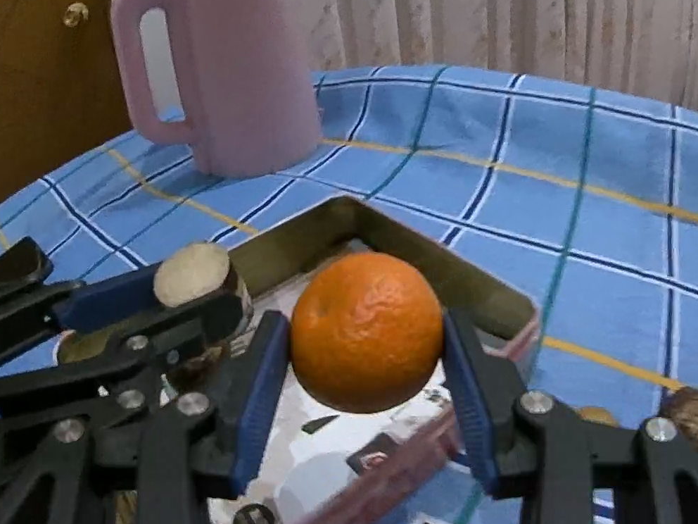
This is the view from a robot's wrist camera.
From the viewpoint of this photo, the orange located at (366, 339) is 10.1 cm away.
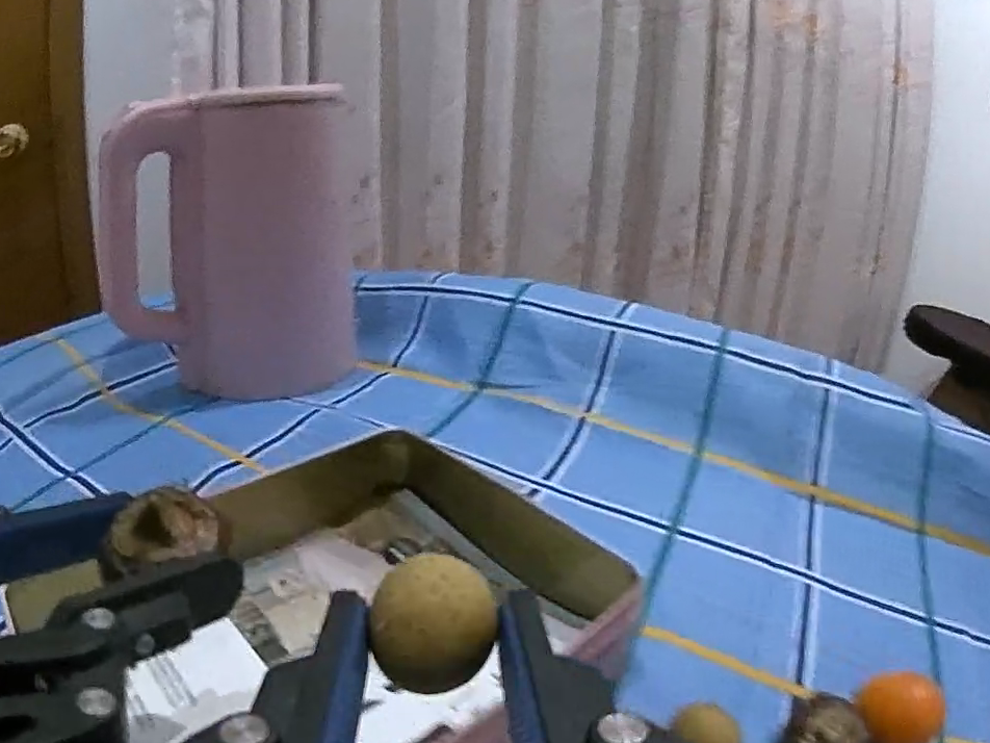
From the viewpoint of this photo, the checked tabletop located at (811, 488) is 33.2 cm away.
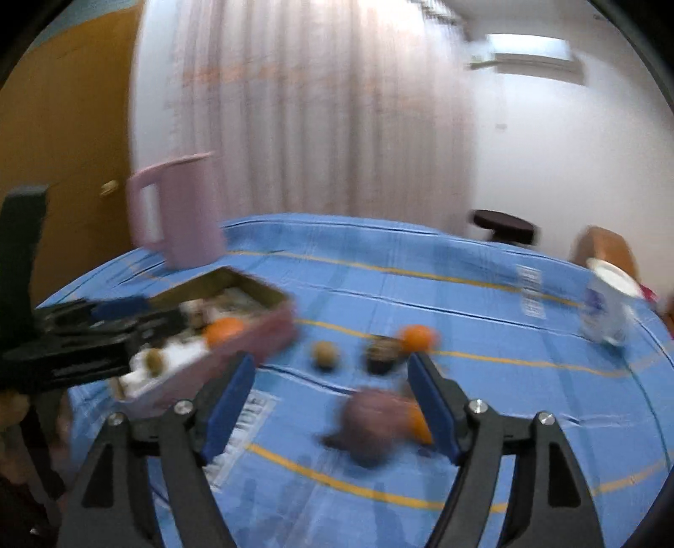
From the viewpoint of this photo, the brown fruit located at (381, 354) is 22.1 cm away.
